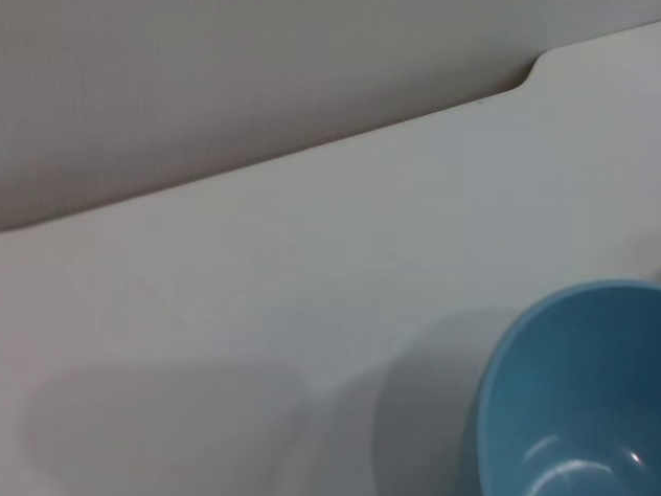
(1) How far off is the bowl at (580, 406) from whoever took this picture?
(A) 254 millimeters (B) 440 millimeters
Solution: (A) 254 millimeters
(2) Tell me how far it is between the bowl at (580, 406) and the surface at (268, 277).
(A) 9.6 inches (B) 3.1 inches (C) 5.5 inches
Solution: (C) 5.5 inches
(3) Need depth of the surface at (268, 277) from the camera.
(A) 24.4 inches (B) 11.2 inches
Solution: (B) 11.2 inches
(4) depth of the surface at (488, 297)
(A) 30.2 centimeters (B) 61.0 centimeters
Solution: (A) 30.2 centimeters
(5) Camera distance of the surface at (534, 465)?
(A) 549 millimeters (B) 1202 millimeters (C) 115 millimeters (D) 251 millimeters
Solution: (D) 251 millimeters
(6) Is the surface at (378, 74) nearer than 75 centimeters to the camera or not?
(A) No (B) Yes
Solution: (B) Yes
